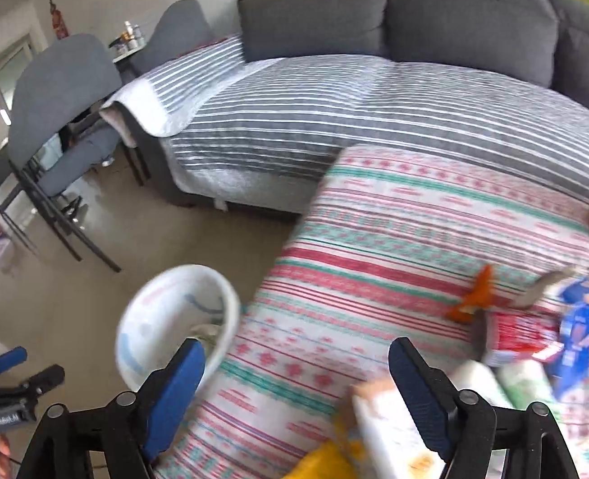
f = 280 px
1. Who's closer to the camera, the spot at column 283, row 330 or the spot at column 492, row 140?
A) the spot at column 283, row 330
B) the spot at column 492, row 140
A)
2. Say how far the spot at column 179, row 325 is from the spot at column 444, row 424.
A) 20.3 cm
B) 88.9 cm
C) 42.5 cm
C)
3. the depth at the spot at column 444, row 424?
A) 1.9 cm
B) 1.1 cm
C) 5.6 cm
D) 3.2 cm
C)
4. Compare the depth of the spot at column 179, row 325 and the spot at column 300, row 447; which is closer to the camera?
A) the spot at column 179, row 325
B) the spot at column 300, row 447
B)
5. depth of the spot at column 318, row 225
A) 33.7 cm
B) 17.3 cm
A)
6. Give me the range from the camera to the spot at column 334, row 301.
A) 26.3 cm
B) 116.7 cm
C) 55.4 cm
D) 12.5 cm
A)
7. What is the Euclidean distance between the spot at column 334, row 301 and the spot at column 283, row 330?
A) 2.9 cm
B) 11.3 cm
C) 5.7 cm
C)
